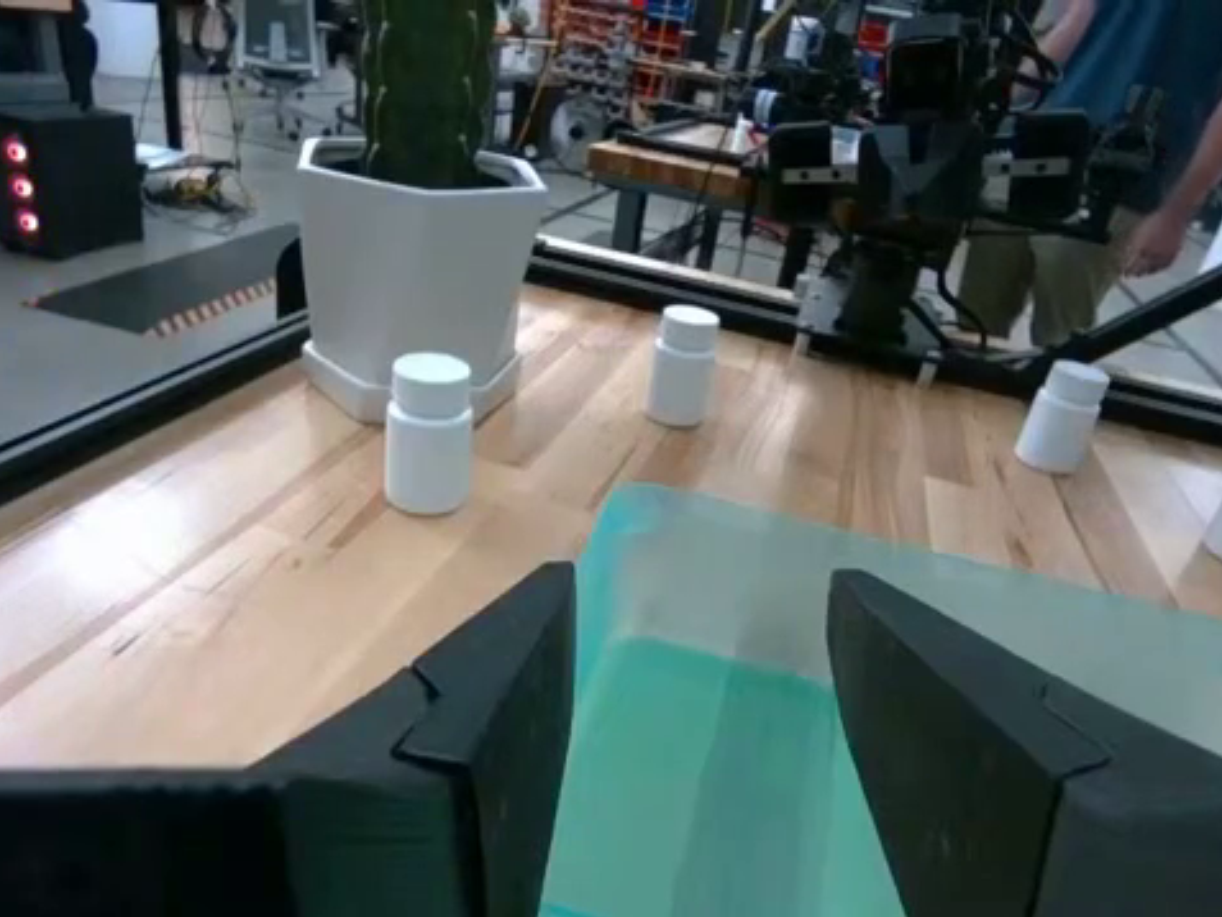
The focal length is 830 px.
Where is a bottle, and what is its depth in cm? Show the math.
Pixel: (431, 408)
Edge pixels: (429, 354), (429, 513)
Apparent size = 513 − 354 = 159 px
Actual size ≈ 7.8 cm
Distance from the camera = focal length × actual size ÷ apparent size = 830 × 7.8 ÷ 159 = 40.7 cm
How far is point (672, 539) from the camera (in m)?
0.337
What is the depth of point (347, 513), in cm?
40.5
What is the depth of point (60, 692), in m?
0.285
